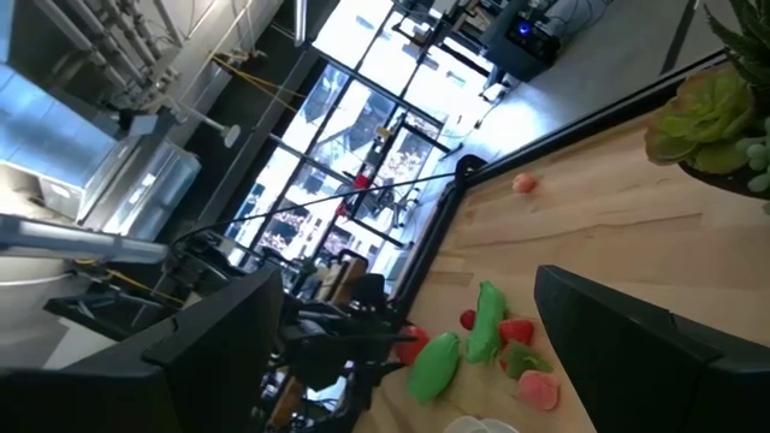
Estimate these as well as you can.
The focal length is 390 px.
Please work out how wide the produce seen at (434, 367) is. 5 cm
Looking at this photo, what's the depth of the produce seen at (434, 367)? 47 cm
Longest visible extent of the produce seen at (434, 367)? 9 cm
